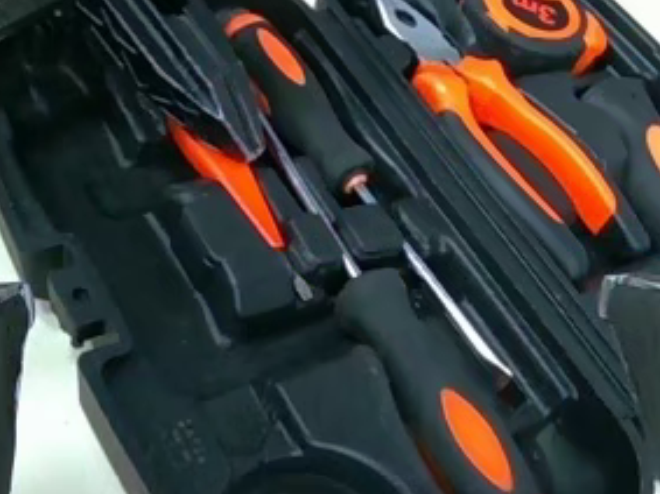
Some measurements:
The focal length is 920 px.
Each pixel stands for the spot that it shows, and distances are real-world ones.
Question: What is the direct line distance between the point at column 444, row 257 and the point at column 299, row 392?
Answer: approx. 7.2 cm

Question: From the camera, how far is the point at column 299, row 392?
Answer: approx. 25.8 cm

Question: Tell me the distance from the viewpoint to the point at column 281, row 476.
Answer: approx. 24.2 cm

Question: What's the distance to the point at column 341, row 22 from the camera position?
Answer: approx. 35.1 cm

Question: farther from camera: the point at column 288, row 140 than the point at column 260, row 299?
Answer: yep

